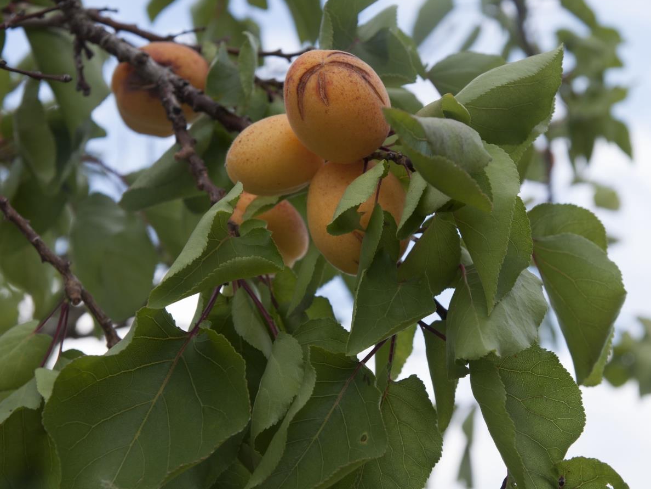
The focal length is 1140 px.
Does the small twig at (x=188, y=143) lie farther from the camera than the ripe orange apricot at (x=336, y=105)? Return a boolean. true
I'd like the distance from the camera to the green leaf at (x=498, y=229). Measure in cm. Around 45.6 centimeters.
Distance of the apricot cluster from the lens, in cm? About 51.0 centimeters from the camera.
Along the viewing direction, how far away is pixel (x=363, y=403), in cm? Its depth is about 49.1 centimeters.
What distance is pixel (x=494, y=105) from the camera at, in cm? 49.6 centimeters from the camera.
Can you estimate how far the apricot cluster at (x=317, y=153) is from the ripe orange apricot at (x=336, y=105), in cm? It's about 2.9 centimeters.
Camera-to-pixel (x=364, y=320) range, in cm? 46.7 centimeters or so.
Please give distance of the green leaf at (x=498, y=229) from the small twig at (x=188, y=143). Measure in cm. Approximately 21.2 centimeters.
